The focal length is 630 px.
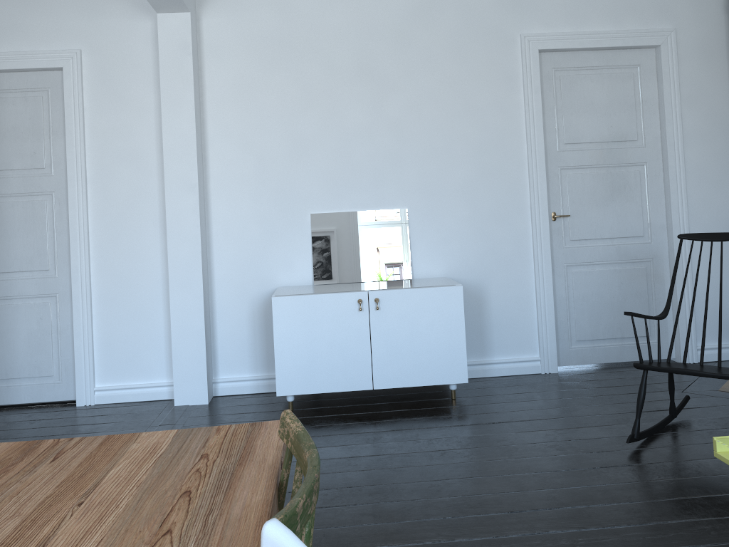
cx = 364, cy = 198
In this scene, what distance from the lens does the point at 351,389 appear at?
390 centimetres

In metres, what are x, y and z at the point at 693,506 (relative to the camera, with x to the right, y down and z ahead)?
(1.29, 1.20, 2.46)

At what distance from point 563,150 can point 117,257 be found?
3.31 meters

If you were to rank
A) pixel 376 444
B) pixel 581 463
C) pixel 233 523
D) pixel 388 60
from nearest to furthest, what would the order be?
pixel 233 523 → pixel 581 463 → pixel 376 444 → pixel 388 60

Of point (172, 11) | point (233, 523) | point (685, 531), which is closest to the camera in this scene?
point (233, 523)

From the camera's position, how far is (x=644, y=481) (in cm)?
269

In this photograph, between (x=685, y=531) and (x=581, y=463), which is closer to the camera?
(x=685, y=531)

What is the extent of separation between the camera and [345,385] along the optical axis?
3899 millimetres

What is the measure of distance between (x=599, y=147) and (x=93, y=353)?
3930mm

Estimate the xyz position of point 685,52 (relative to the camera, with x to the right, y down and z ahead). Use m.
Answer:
(2.40, -1.09, 4.68)

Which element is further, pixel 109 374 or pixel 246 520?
pixel 109 374

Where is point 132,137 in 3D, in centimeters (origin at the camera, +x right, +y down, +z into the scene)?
(-164, -43, 442)

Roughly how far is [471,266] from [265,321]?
1523 mm

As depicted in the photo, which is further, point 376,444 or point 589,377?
point 589,377

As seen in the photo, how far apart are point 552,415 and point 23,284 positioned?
3.62 m

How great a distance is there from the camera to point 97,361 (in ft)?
14.3

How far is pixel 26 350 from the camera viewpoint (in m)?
4.38

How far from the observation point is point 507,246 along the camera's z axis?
455 cm

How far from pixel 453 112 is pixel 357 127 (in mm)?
703

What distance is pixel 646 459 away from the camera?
2.93 meters

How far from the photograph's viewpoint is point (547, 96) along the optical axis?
4664 mm

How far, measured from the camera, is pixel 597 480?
8.96ft

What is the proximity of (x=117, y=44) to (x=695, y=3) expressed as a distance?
426 cm
